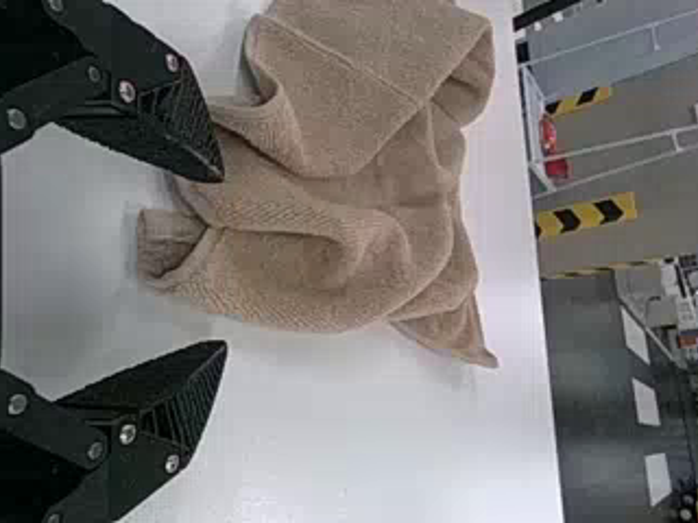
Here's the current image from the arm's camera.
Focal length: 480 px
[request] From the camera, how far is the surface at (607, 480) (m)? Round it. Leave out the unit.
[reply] 3.85
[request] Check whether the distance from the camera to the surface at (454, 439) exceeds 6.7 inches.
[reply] yes
